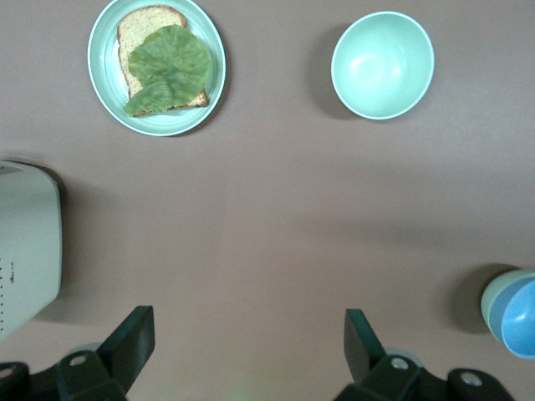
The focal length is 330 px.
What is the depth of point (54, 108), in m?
0.51
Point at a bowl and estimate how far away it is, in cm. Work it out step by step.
Pixel: (383, 56)
Opposite edges: (347, 29), (418, 101)
Size in pixels = sqrt((418 - 347)^2 + (101 - 29)^2) = 101 px
Physical size: about 13.6 cm
Depth = focal length * physical size / size in pixels = 330 * 13.6 / 101 = 44.4 cm
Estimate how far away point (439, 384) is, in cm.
10.2
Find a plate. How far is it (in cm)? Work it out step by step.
Pixel: (106, 75)
Opposite edges: (89, 68), (225, 68)
Size in pixels = 225 - 89 = 136 px
Physical size: about 19.9 cm
Depth = focal length * physical size / size in pixels = 330 * 19.9 / 136 = 48.3 cm
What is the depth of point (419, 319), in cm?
57.7
